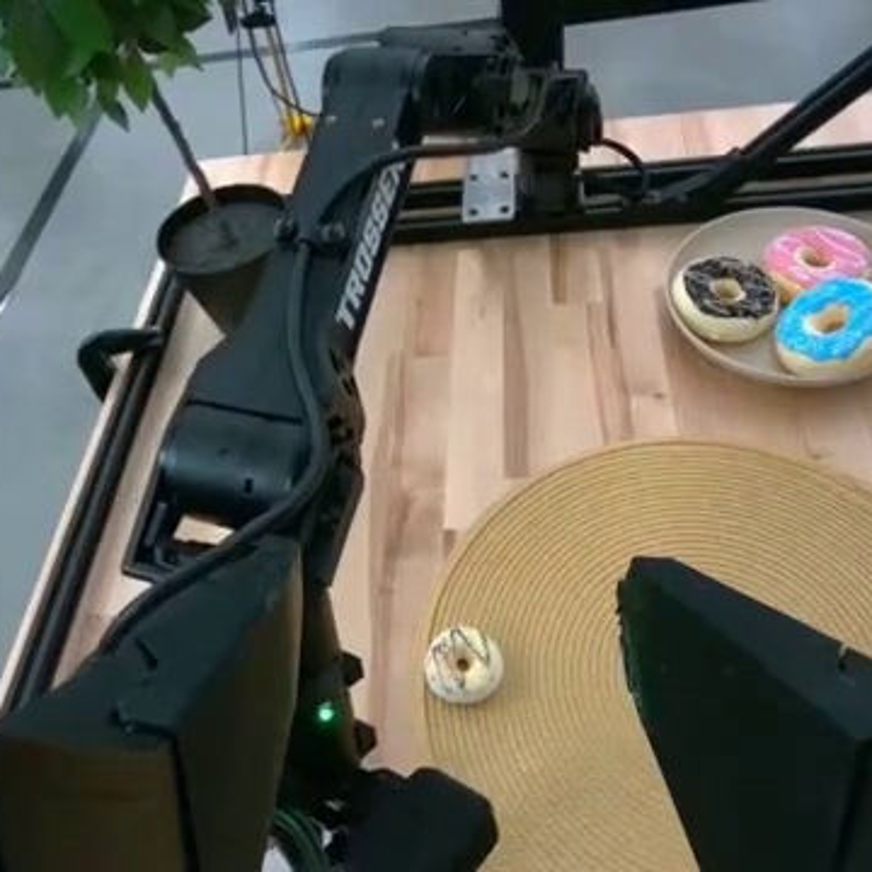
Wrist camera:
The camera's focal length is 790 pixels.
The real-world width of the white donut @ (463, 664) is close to 2 in.
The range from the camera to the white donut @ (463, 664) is 20 in.
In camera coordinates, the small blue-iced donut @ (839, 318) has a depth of 23 in.
